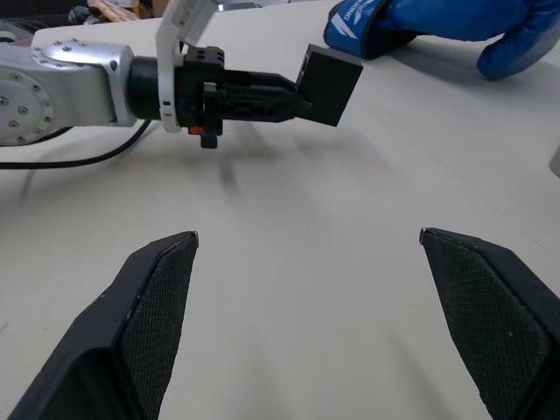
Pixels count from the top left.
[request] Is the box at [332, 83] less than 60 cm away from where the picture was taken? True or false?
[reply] true
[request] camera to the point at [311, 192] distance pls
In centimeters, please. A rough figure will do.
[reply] 28 cm
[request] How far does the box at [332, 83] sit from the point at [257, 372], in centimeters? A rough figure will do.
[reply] 22 cm
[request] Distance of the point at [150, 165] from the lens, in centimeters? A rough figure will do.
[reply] 29 cm
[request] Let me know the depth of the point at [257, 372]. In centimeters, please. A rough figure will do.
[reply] 17 cm
